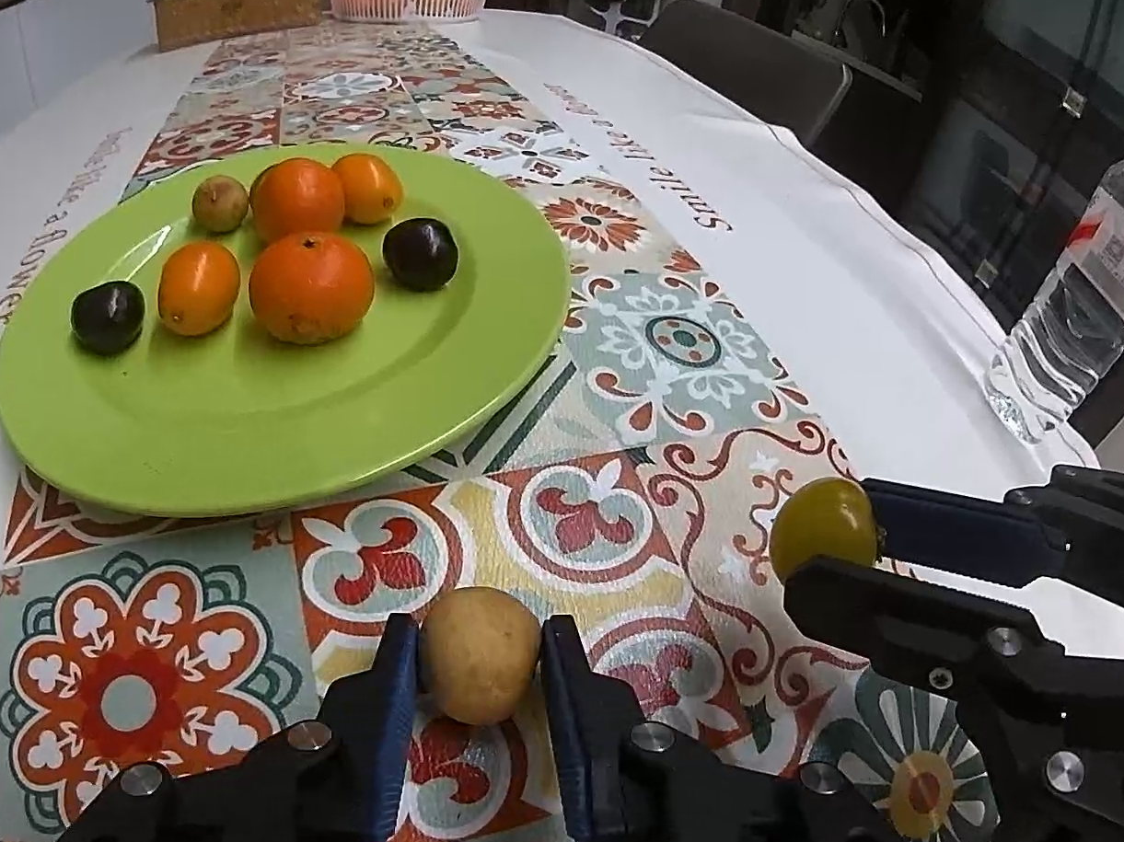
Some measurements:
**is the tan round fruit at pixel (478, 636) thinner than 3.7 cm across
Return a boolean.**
True

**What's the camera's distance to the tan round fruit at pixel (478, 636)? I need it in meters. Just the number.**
0.107

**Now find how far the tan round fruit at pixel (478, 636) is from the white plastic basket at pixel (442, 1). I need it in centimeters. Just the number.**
86.4

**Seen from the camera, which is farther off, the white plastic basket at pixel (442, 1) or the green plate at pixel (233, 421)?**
white plastic basket

